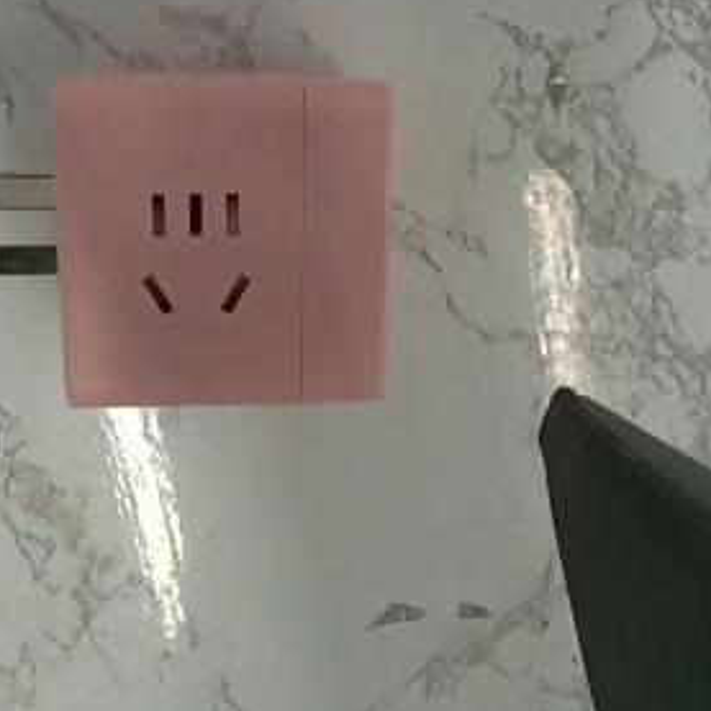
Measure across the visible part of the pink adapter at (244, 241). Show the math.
Physical span ≈ 5.8 cm
Edges: (57, 241), (388, 241)
Span in pixels = 388 − 57 = 331 px
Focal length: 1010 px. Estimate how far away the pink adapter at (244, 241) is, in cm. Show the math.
Distance = focal length × physical span / span in pixels = 1010 × 5.8 / 331 = 17.7 cm
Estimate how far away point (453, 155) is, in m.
0.23
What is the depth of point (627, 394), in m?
0.25
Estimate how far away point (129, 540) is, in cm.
25.4
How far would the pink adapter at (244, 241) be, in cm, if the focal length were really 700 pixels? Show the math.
Distance = focal length × physical span / span in pixels = 700 × 5.8 / 331 = 12.3 cm
